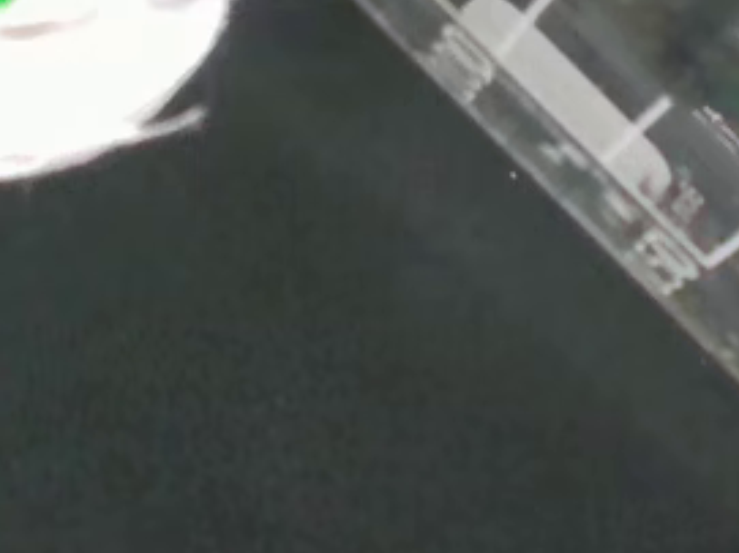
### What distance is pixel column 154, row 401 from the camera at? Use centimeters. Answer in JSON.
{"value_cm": 24.7}

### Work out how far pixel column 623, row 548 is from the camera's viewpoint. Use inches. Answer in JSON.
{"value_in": 10.0}

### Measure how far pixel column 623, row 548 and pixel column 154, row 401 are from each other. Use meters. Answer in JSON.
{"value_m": 0.075}

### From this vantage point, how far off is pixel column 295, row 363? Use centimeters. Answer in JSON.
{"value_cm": 25.0}

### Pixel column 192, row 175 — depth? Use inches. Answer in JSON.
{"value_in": 9.9}

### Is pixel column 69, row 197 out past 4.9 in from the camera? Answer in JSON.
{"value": true}

